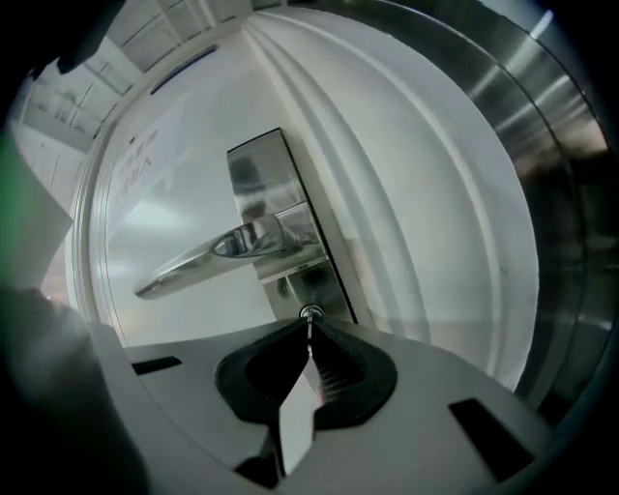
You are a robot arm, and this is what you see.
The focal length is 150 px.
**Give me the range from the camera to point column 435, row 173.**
80 mm.

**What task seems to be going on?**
The gripper seems to be working at the lock of a door, possibly with a key.

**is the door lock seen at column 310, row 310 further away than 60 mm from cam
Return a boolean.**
True

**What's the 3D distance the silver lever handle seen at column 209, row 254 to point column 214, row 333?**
133 mm.

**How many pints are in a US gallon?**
There are 8 pints in a US gallon.

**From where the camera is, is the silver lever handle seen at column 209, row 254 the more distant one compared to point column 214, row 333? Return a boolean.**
False

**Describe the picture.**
A fisheye view shows a gripper with black fingers reaching toward a white door with a shiny metal lever handle and backplate.

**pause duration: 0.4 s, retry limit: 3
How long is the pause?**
The pause lasts 0.4 s.

